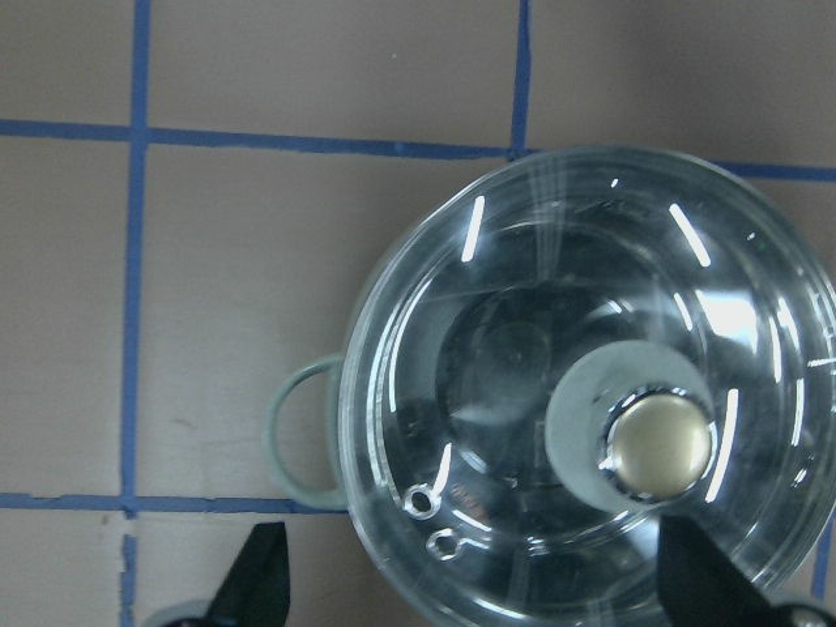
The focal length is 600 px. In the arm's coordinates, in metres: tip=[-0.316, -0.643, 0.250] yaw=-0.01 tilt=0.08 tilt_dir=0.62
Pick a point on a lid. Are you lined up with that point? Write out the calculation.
Lid: pixel (553, 320)
Where the gripper would land: (415, 380)
Offset right in the image: about 0.079 m
Offset up in the image: about 0.043 m
Image right, in the arm's axes = (cos(yaw), sin(yaw)) = (cos(-0.01), sin(-0.01)) = (1.000, -0.010)
Image up, in the arm's axes = (-sin(yaw), cos(yaw)) = (0.010, 1.000)
Move = offset right * image right + offset up * image up = 0.079 * (1.000, -0.010) + 0.043 * (0.010, 1.000) = (0.079, 0.042) m
Goal = tip + move = (-0.316, -0.643) + (0.079, 0.042) = (-0.237, -0.601) m
Distance to move = sqrt(0.079^2 + 0.042^2) = 0.089 m
Lined up (within 0.02 m)? 0.089 >= 0.02, so no
